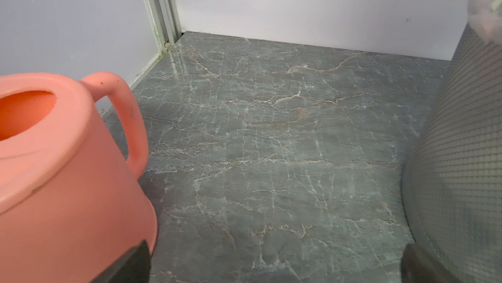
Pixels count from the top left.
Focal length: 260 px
Operator: How far does the pink watering can sit to either side of the jaws, in cm?
Robot: left by 10 centimeters
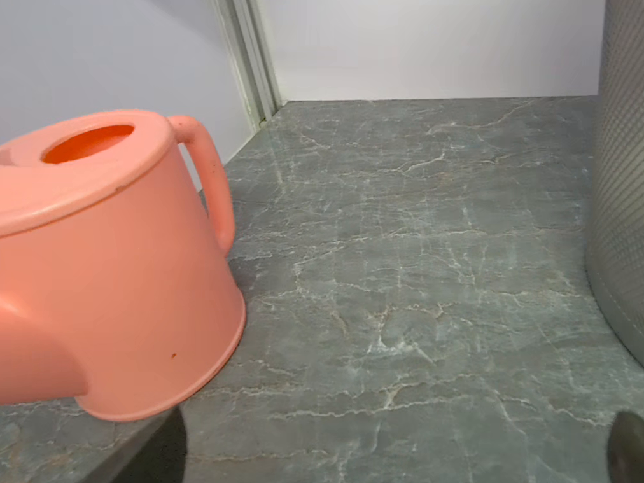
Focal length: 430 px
Operator: How far does the pink watering can sit to either side of the jaws, in cm?
Robot: left by 12 centimeters
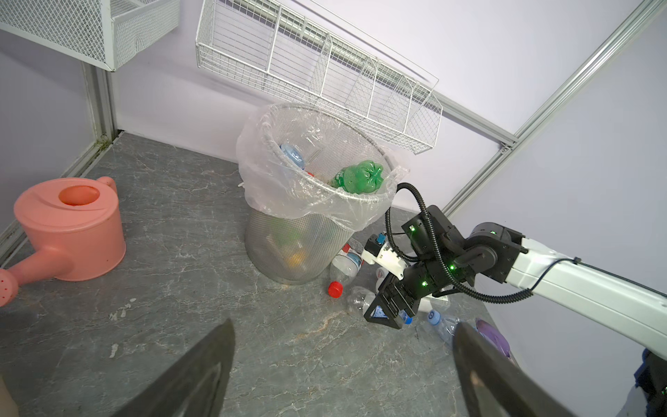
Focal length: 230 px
Operator: How far does the green bottle sit to either side of the jaws, in cm?
Robot: right by 5 centimeters
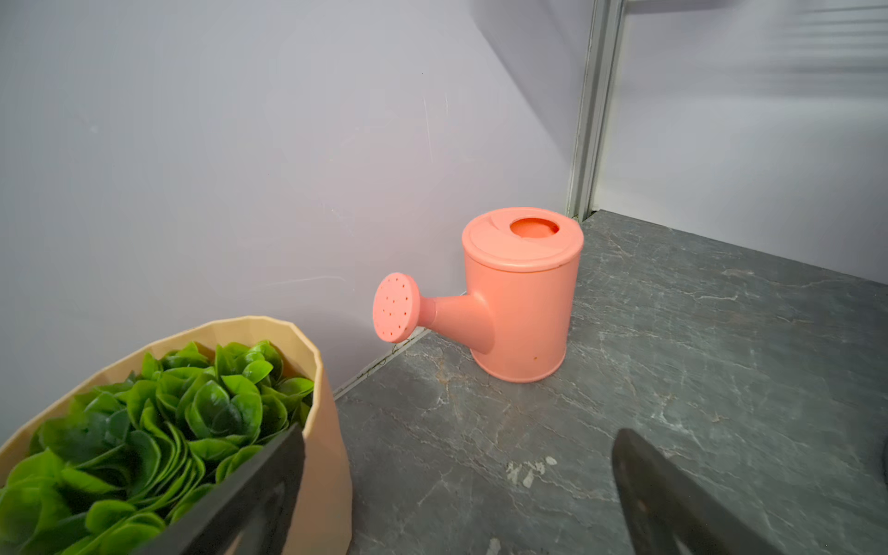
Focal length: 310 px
Operator: How far does the beige plant pot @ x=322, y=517 sit to either side of the jaws, in cm?
Robot: left by 6 centimeters
